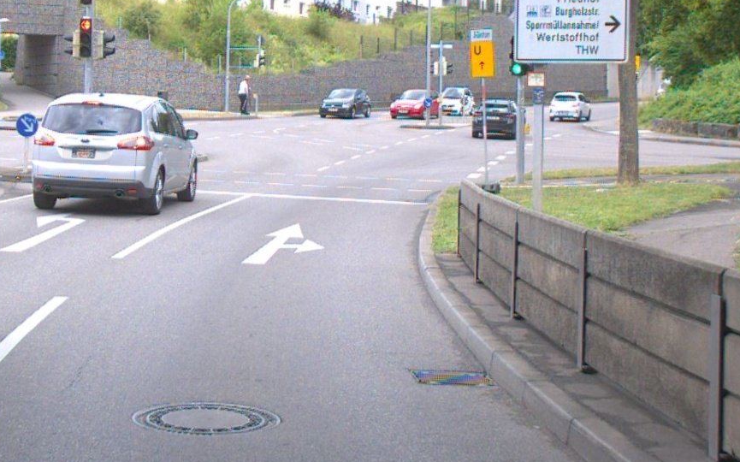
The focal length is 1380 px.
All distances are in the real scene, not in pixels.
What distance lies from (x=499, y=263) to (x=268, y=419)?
4688 mm

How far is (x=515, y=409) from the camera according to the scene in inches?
313

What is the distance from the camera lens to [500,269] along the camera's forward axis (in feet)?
38.1

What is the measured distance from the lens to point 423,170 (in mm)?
34496

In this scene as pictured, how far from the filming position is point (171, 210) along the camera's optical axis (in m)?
20.5

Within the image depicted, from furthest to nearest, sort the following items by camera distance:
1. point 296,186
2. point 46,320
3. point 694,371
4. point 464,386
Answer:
point 296,186 → point 46,320 → point 464,386 → point 694,371

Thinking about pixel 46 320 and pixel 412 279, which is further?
pixel 412 279

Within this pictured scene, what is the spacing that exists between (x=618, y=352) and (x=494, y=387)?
3.39 feet

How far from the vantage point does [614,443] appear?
6610mm

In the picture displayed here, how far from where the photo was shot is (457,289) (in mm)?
12021

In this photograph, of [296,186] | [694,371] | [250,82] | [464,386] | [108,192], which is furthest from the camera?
[250,82]

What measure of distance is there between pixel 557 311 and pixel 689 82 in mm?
59971

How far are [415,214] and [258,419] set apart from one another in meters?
14.7

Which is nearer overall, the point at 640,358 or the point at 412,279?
the point at 640,358

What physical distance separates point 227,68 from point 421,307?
63.0 metres

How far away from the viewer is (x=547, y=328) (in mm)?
9523

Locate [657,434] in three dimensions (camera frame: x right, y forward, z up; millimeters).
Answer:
(1329, 6733, -897)

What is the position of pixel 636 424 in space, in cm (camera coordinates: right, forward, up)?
(127, 692, -88)

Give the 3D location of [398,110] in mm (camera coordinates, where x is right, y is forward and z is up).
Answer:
(1422, 71058, 5886)

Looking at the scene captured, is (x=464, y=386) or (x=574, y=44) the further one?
(x=574, y=44)

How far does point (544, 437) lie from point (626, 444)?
821 mm

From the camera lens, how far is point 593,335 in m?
8.30

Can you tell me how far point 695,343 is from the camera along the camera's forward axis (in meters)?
6.68
